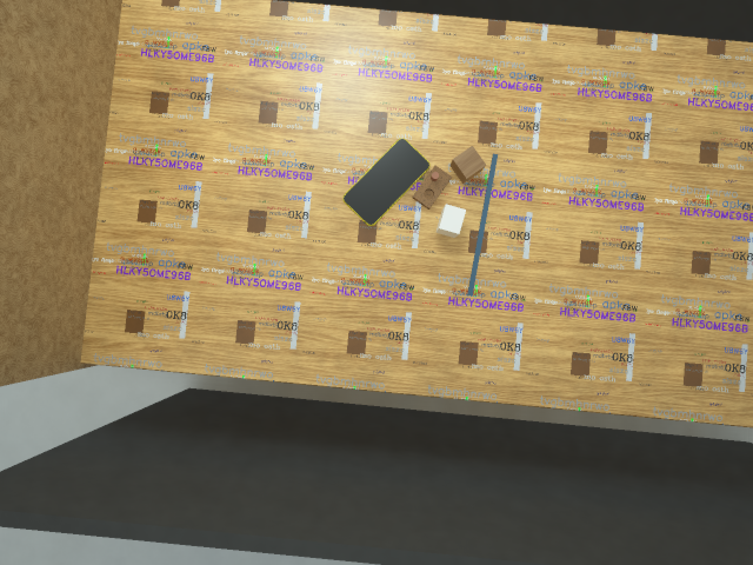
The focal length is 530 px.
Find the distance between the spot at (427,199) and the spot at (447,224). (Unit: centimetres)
7.1
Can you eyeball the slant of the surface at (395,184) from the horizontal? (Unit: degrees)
0
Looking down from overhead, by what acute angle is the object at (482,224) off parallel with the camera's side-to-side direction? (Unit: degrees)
79
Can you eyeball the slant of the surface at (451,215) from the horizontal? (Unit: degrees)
1
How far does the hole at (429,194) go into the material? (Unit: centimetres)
0.8
